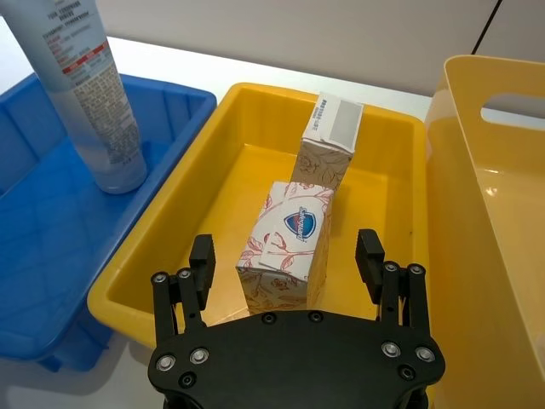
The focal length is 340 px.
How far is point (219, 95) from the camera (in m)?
0.408
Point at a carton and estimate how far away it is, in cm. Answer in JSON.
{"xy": [329, 135], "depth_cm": 20.2}
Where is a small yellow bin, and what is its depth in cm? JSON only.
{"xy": [243, 151], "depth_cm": 33.3}
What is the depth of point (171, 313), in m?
0.134
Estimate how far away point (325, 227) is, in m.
0.174
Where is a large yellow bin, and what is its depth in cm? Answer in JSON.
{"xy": [485, 165], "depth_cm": 32.8}
